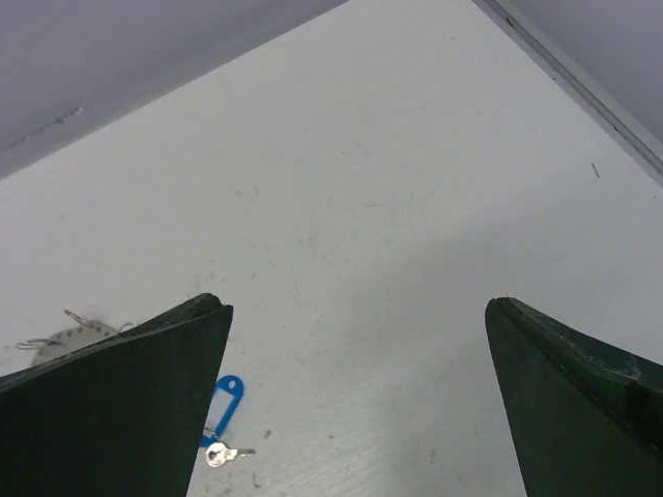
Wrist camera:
The surface at 329,476 sits 272mm from the camera.
Between the surface at 197,142 and the surface at 415,167, the more distant from the lens is the surface at 197,142.
The range from the camera to the surface at 327,159 is 386mm.
In this image, the depth of the surface at 280,133 is roughly 417mm.
